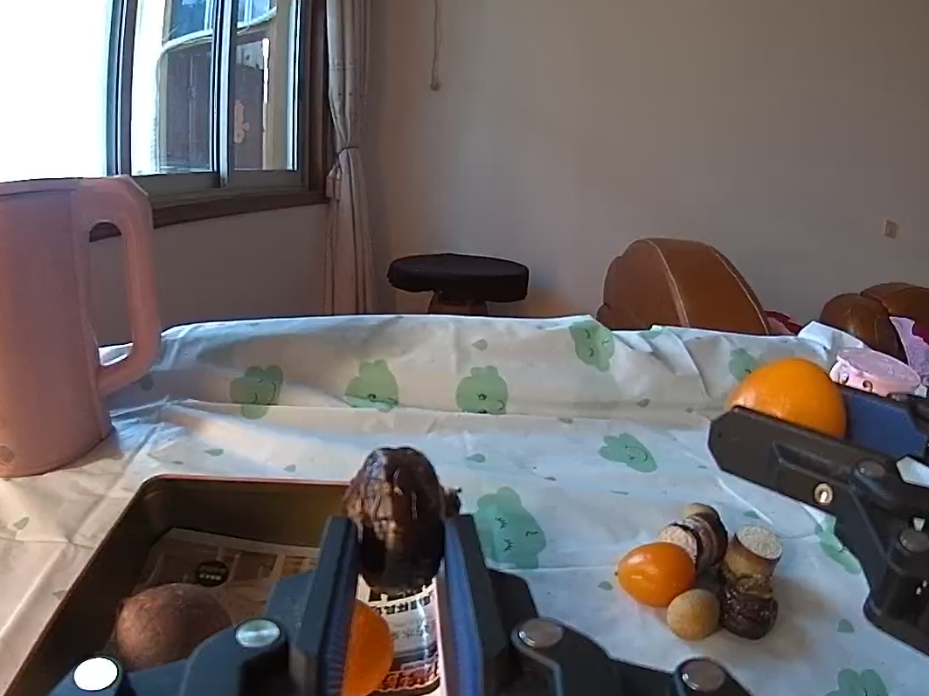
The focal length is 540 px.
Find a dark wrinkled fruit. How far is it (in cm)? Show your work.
Location: (398, 517)
Endpoints: (385, 447), (421, 587)
Size in the image = √((421 - 385)² + (587 - 447)²) = 145 px
Actual size ≈ 3.4 cm
Distance = focal length · actual size / size in the image = 540 · 3.4 / 145 = 12.7 cm
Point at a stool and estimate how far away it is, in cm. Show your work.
Location: (458, 282)
Endpoints: (388, 280), (528, 288)
Size in the image = √((528 - 388)² + (288 - 280)²) = 140 px
Actual size ≈ 57.2 cm
Distance = focal length · actual size / size in the image = 540 · 57.2 / 140 = 220.6 cm
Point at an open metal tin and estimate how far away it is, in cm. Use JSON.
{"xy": [93, 584], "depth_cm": 19.3}
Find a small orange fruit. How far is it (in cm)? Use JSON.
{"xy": [655, 571], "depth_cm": 23.1}
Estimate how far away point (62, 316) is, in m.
0.329
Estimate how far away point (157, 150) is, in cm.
143.3
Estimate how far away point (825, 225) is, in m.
1.950
